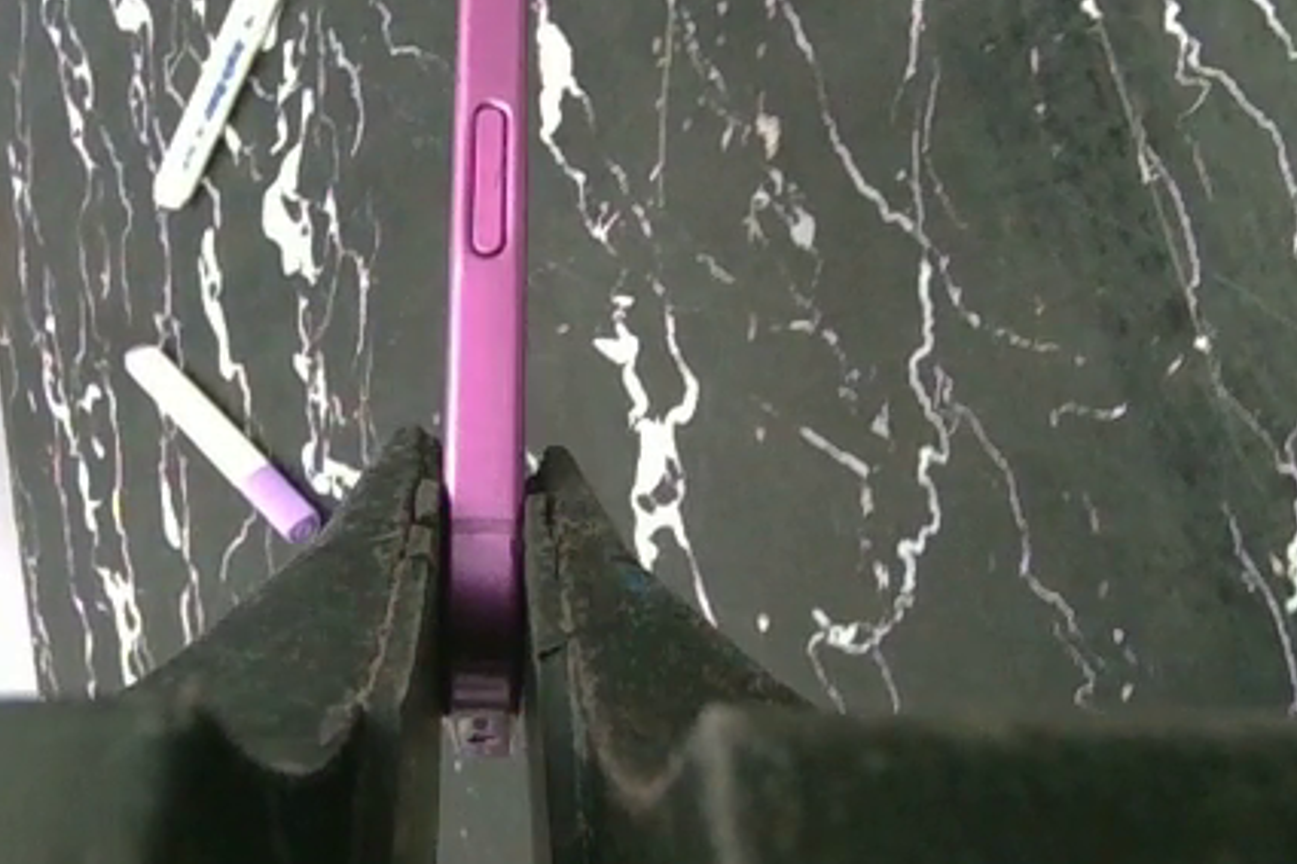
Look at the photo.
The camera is 22.0 cm above the table.
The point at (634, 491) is 0.0 cm above the table.
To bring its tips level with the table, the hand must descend 12.4 cm.
